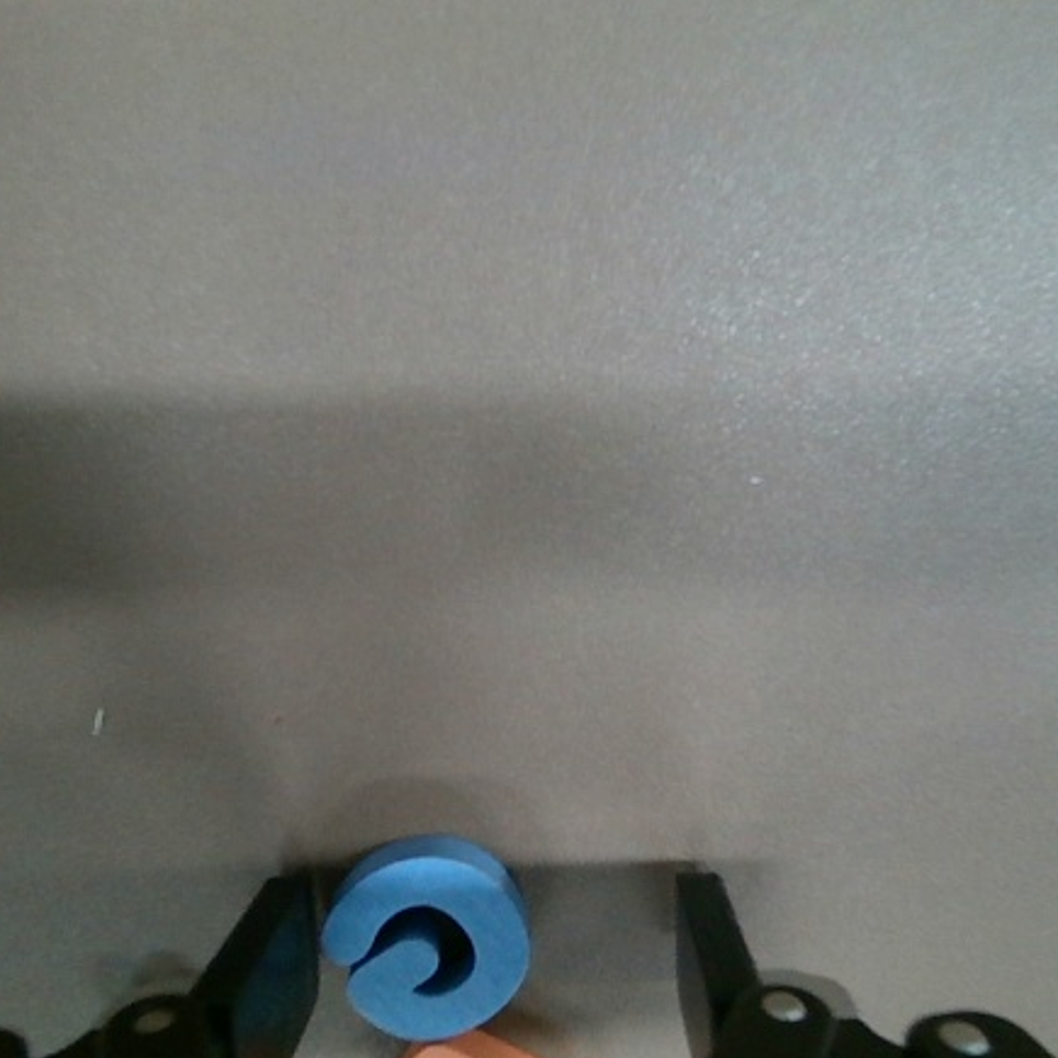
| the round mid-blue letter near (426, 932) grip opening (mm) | 30 |
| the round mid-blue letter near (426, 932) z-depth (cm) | 14.8 |
